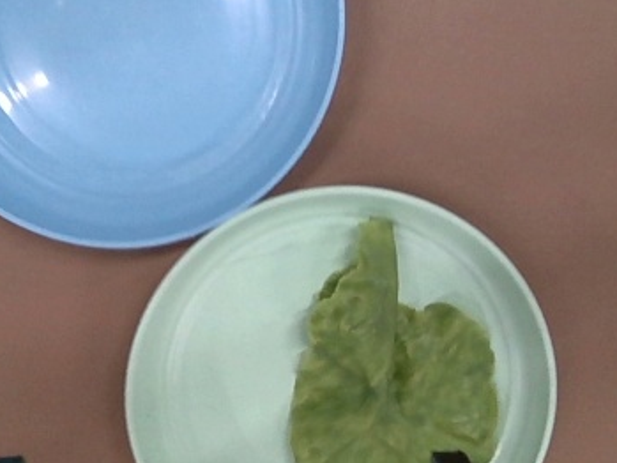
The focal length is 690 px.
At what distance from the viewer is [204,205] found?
284 millimetres

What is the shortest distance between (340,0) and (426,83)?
0.179ft

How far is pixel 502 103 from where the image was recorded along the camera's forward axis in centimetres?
30.6

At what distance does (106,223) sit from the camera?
283mm

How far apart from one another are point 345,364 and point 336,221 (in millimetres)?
61

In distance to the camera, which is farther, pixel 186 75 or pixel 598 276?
pixel 598 276

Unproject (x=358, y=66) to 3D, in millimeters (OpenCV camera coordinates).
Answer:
(21, -73, 300)

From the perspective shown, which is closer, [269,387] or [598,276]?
[269,387]

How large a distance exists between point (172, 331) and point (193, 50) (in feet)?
0.39

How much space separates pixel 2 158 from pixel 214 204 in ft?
0.30

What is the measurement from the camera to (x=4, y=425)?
1.022 ft

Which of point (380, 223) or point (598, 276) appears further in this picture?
point (598, 276)

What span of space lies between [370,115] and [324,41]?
0.136ft

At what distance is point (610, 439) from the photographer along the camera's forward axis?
0.33 m

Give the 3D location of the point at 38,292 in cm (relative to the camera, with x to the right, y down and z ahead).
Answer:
(-12.2, 2.7, 30.2)

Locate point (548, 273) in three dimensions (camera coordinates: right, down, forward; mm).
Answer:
(110, 19, 320)

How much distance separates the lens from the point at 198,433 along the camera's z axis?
0.30 metres

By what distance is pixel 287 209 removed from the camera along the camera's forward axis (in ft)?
0.94

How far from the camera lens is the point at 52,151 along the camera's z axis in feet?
0.94

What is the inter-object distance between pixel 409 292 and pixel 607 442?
130mm

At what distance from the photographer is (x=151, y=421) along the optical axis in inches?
11.53
